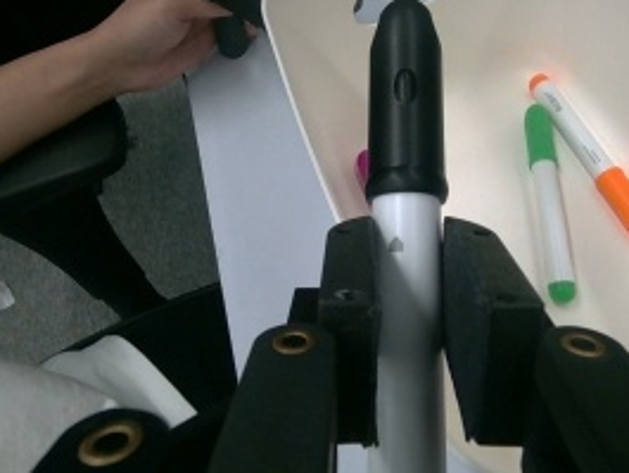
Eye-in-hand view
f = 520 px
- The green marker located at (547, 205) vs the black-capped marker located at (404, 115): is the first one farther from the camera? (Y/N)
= Y.
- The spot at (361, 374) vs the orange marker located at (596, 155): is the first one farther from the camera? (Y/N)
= N.
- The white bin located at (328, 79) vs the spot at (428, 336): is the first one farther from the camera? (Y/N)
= Y.
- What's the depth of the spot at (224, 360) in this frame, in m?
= 0.448
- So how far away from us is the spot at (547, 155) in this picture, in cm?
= 30.3
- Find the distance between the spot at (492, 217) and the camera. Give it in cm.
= 30.9
